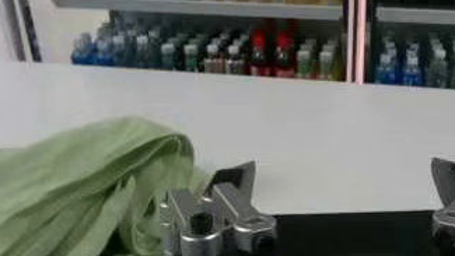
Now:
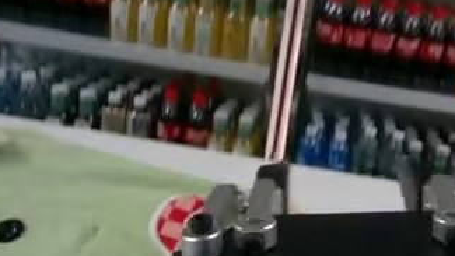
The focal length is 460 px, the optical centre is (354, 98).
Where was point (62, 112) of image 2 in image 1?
[172, 66]
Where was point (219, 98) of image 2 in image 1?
[299, 39]
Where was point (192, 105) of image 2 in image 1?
[277, 48]
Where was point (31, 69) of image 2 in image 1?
[142, 33]
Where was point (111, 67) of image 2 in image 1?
[204, 24]
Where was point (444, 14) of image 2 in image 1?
out of view
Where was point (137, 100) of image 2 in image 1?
[231, 49]
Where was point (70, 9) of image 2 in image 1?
out of view
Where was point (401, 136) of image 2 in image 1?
out of view
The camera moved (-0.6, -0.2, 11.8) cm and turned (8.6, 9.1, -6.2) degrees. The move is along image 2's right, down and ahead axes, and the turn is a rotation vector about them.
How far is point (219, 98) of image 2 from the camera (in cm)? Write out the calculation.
Same point in image 1: (299, 39)
Lens distortion: small
With the camera's turn undone = (299, 39) rotated by (-8.6, -9.1, 6.2) degrees = (227, 98)
Disparity in x = 227 - 219 = 8 px, too small to triangulate
Depth by eye ~ 137.4 cm
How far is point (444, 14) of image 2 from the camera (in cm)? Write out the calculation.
Same point in image 1: out of view, so can't triangulate
Depth by eye ~ 127.8 cm
